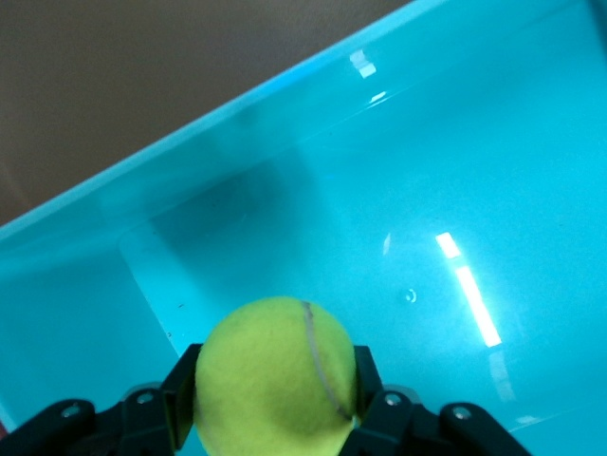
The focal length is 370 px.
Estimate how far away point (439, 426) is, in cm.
10.5
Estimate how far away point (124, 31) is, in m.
0.213
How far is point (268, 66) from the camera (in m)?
0.211
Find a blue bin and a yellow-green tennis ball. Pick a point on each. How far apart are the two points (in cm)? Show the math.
Blue bin: at (410, 182), depth: about 21.6 cm
Yellow-green tennis ball: at (277, 365), depth: about 11.7 cm
Gap in the image plane: about 10.0 cm
Depth gap = 21.6 - 11.7 = 9.9 cm
Distance = sqrt(gap in the image plane^2 + depth gap^2) = sqrt(10.0^2 + 9.9^2) = 14.1 cm
